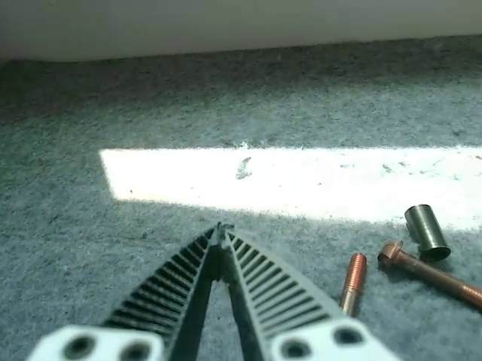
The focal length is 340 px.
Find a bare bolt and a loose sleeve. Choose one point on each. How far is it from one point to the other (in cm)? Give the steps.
Bare bolt: pixel (350, 274), depth ≈ 21.3 cm
Loose sleeve: pixel (426, 232), depth ≈ 21.7 cm
Difference in the image plane ≈ 5.6 cm
Depth difference = 21.7 − 21.3 = 0.4 cm
Distance = √(difference in the image plane² + depth difference²) = √(5.6² + 0.4²) = 5.6 cm
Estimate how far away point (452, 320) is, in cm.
19.3
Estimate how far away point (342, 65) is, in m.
0.39
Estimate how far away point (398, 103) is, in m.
0.33
